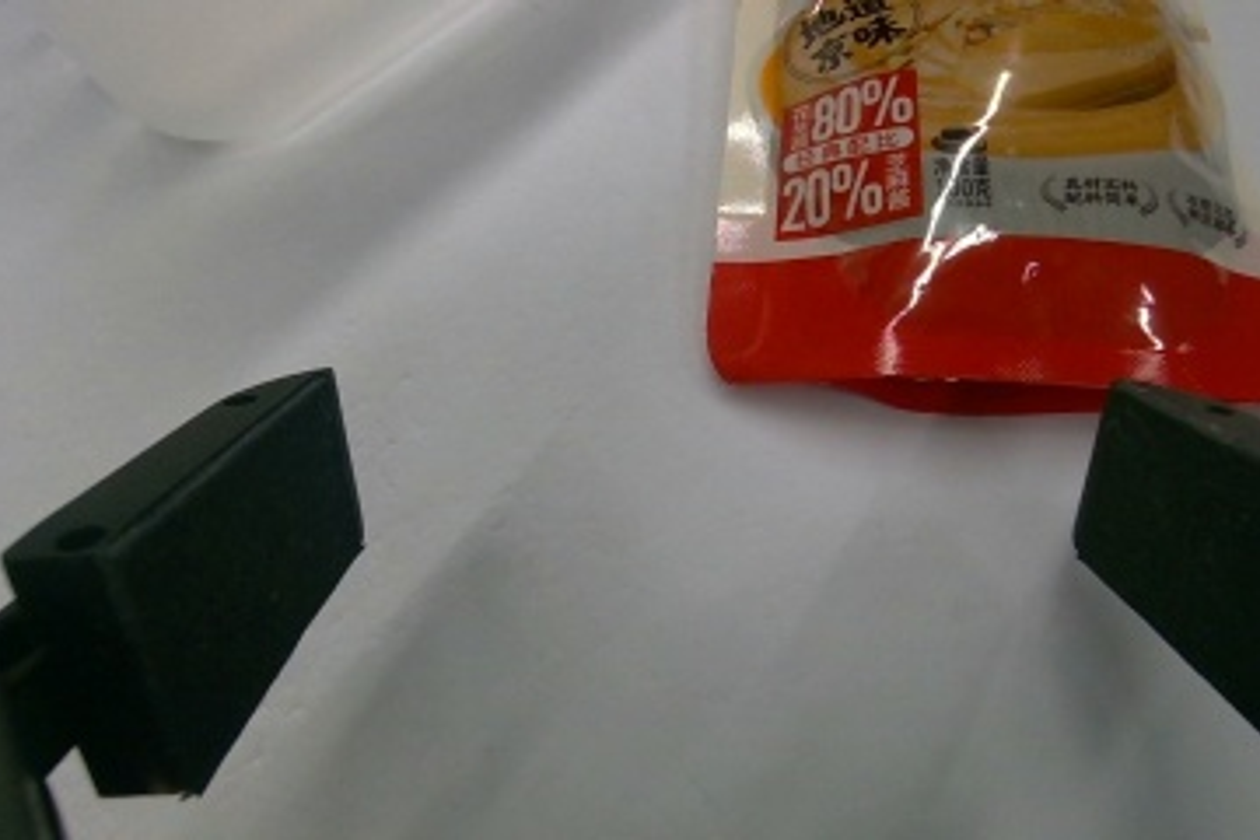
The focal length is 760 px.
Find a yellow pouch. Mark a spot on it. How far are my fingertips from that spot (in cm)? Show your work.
Where the fingertips would meet: at (734, 463), depth ≈ 11.2 cm
Yellow pouch: at (978, 194), depth ≈ 11.2 cm
Forward = object depth − fingertip depth = 11.2 − 11.2 = 0.0 cm
Right of the fingertips ≈ 3.6 cm
Down from the fingertips ≈ -4.0 cm
Straight-line distance = √(forward² + right² + down²) = √(0.0² + 3.6² + (-4.0)²) = 5.4 cm
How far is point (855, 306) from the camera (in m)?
0.113
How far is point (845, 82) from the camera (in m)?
0.127
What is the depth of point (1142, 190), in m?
0.110
